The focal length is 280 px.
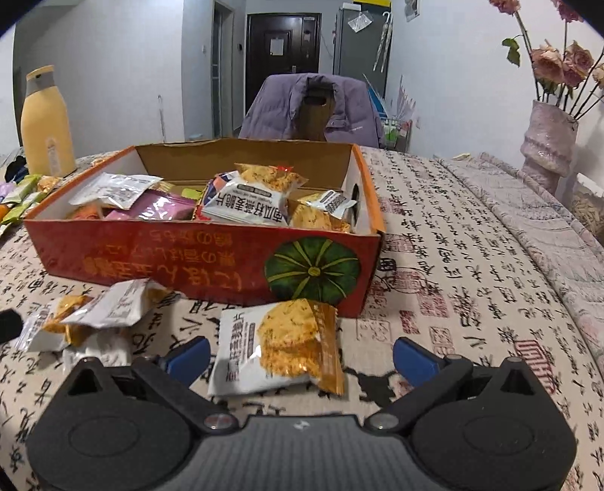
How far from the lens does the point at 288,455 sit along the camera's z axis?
46mm

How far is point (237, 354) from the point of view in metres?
0.158

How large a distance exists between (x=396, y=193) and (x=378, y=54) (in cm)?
280.3

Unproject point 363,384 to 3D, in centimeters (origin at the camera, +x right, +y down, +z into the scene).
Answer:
(3.6, 6.6, 15.6)

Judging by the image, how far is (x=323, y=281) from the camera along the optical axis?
0.577 feet

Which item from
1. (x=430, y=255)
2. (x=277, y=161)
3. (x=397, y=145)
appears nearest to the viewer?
(x=430, y=255)

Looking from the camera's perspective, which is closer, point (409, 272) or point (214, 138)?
point (409, 272)

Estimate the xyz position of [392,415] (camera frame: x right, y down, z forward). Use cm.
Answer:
(2.1, 3.4, 5.8)

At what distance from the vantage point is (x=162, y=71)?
190.4 cm

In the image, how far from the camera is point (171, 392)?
0.064 metres

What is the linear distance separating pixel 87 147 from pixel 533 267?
3.728 m

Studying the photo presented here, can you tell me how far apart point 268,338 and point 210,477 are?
119mm

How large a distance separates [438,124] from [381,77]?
157.7cm

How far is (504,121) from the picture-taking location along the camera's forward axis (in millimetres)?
695

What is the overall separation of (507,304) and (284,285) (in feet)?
0.680

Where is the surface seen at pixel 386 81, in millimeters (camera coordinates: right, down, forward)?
(853, -1947, 2288)

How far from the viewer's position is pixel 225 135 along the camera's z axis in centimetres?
351.9

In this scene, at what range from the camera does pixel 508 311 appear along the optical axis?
20.4cm

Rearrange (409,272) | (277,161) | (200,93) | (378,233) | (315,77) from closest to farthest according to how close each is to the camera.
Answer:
(378,233), (409,272), (277,161), (315,77), (200,93)

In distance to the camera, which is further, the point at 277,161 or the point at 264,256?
the point at 277,161

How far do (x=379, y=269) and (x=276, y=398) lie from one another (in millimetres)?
147

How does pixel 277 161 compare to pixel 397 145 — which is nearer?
pixel 277 161

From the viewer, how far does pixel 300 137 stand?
109.3 cm
